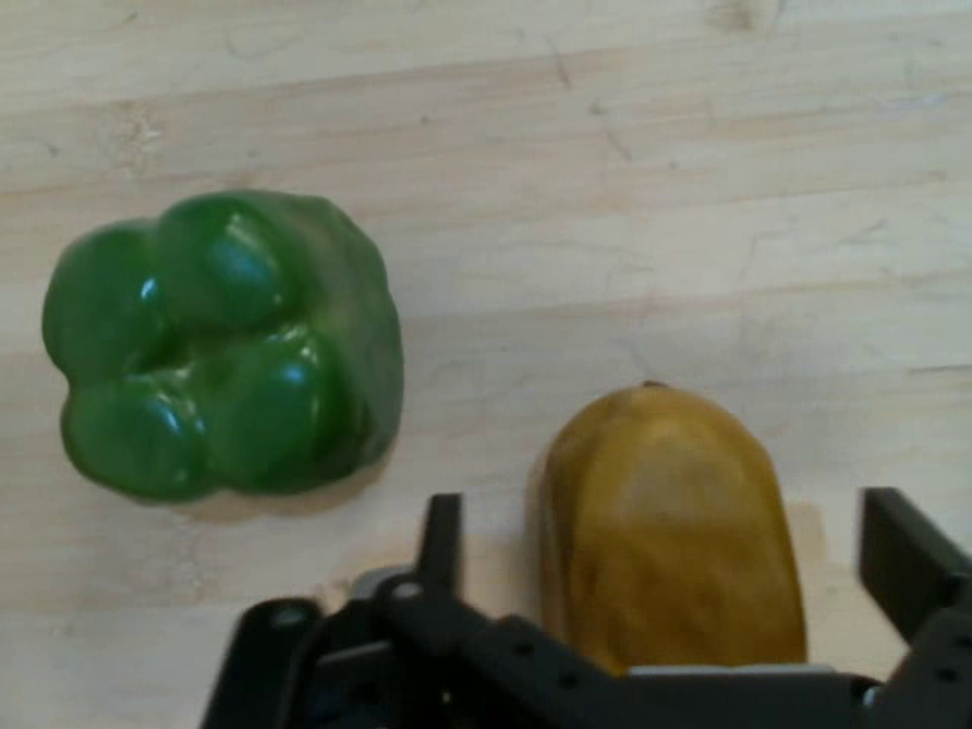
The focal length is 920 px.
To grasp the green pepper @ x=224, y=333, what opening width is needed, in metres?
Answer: It measures about 0.060 metres.
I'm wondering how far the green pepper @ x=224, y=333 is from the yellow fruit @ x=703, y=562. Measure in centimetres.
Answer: Roughly 10.6 centimetres.
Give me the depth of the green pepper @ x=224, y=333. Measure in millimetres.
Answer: It's roughly 183 millimetres from the lens.
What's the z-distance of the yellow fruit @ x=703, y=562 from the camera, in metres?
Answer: Roughly 0.185 metres.
